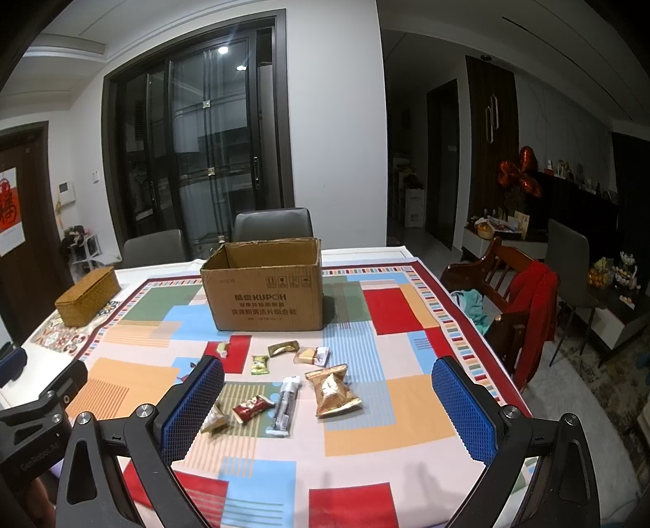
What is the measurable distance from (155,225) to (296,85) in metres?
1.509

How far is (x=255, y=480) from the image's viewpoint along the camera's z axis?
0.222 meters

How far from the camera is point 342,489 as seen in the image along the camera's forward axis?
212 mm

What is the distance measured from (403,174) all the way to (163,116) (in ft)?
10.660

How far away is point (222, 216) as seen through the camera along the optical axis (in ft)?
5.638

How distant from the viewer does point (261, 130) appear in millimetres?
1470

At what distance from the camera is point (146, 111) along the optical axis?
1349mm

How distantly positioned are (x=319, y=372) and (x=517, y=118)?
310.5 cm

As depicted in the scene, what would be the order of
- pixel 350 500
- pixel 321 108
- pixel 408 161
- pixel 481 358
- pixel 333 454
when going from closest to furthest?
pixel 350 500 → pixel 333 454 → pixel 481 358 → pixel 321 108 → pixel 408 161

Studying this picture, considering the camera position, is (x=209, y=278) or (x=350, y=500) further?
(x=209, y=278)

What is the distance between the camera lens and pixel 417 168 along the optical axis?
3.533 meters

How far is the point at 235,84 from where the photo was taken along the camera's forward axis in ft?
4.364

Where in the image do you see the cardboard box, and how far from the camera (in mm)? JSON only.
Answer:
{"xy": [265, 296], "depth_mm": 469}

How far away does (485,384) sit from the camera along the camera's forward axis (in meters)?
0.331

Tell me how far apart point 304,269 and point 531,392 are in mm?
1267

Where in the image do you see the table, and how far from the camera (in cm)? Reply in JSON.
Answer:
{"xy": [415, 405], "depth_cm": 32.0}

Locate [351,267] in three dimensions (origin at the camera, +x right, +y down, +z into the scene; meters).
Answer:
(0.082, 0.009, 0.789)

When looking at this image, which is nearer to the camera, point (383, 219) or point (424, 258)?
point (383, 219)

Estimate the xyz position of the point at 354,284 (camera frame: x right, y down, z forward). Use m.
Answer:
(0.080, 0.056, 0.678)
